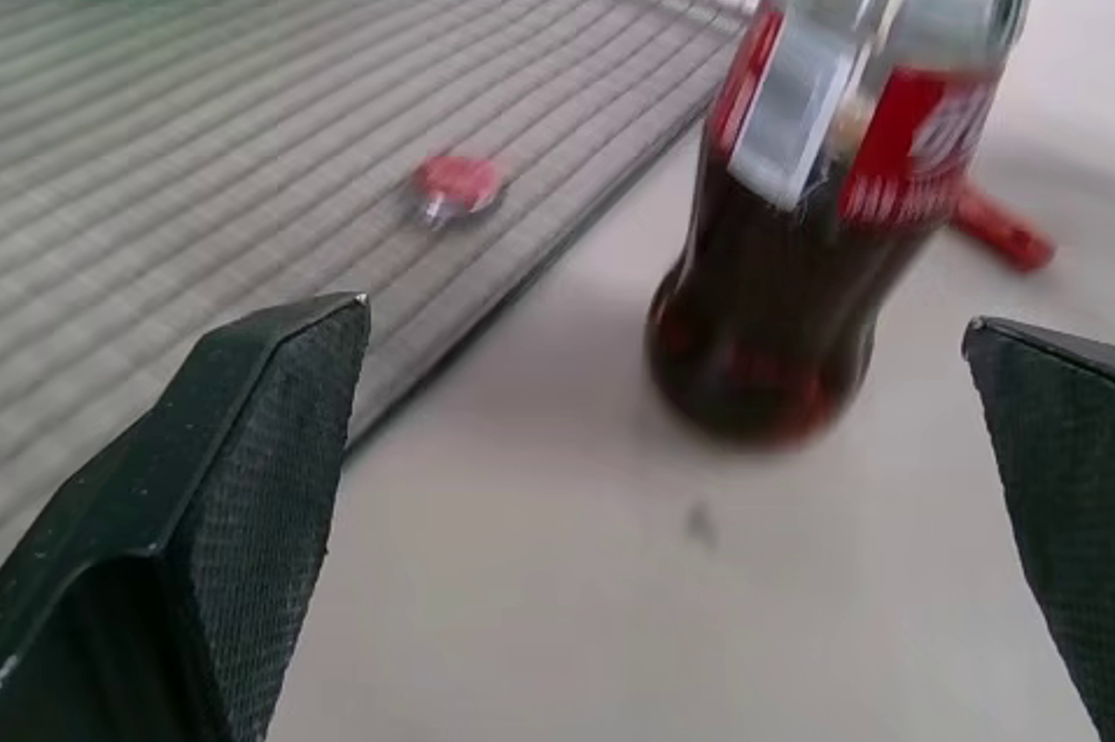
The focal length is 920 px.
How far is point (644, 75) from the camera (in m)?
0.341
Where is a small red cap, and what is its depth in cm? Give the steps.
Pixel: (456, 187)
Endpoints: (423, 195), (497, 173)
Span in the image = sqrt((497 - 423)^2 + (195 - 173)^2) = 77 px
True span: about 2.3 cm
Depth = focal length * true span / span in the image = 920 * 2.3 / 77 = 27.5 cm
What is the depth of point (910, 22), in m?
0.158
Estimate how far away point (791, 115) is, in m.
0.172
